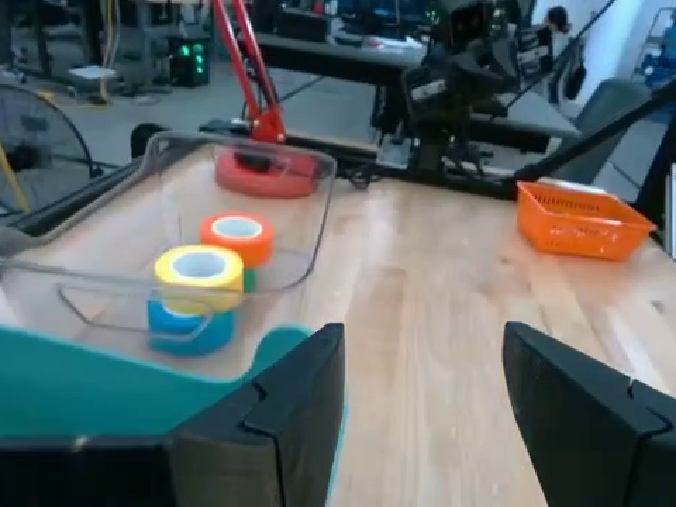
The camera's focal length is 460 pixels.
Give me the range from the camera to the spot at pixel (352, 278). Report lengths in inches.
18.1 in
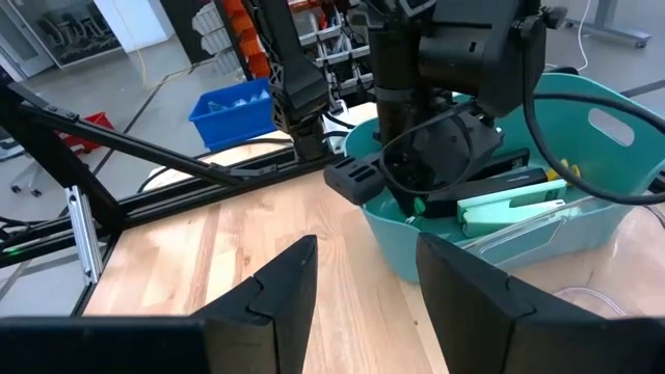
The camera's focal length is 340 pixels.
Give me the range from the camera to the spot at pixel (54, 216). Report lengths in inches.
93.1 in
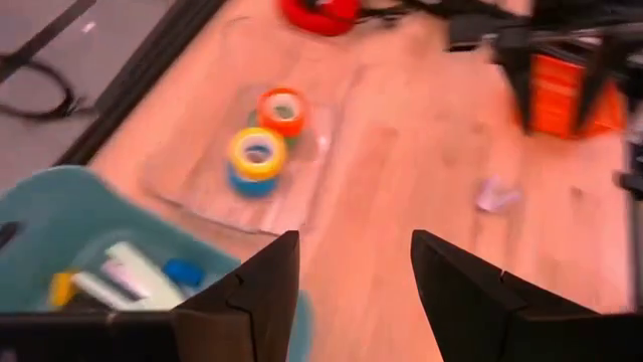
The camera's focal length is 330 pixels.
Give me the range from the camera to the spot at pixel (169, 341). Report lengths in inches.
1.4 in
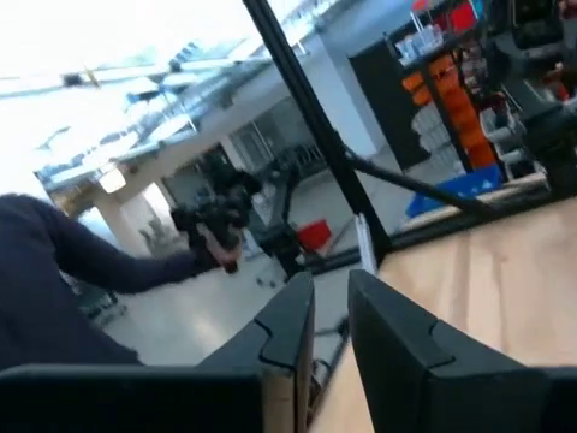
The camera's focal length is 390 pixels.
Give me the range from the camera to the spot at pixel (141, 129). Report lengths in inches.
204.3 in
